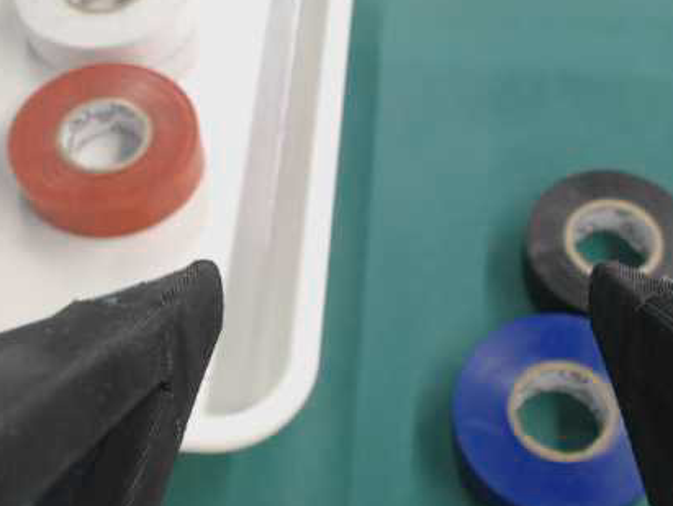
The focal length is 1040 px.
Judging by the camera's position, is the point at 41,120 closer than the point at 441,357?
No

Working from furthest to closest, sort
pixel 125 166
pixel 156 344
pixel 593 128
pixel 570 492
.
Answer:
1. pixel 593 128
2. pixel 125 166
3. pixel 570 492
4. pixel 156 344

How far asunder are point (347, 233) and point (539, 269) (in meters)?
0.080

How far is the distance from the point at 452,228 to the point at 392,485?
0.110m

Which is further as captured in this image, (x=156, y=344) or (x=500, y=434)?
(x=500, y=434)

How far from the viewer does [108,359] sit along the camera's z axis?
0.120 meters

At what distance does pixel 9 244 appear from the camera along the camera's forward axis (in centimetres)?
41.7

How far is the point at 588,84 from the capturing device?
0.458 meters

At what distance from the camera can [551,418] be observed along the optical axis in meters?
0.371

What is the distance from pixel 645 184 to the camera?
405mm

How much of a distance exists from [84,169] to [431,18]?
175mm

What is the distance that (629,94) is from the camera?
454 millimetres

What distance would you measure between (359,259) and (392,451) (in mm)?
81

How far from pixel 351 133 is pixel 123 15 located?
112mm

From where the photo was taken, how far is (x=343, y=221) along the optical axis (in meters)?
0.422

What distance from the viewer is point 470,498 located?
358mm

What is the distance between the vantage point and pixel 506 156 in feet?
1.435

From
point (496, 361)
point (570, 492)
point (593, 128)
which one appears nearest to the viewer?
point (570, 492)

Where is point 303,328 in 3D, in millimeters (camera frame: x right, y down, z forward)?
(-11, 25, 348)

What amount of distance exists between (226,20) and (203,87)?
0.041 m

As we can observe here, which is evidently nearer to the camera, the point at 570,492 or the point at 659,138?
the point at 570,492

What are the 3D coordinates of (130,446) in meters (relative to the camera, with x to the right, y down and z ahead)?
(-0.027, 0.025, 0.139)

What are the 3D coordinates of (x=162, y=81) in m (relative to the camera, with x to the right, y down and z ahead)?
(-0.071, -0.071, 0.433)
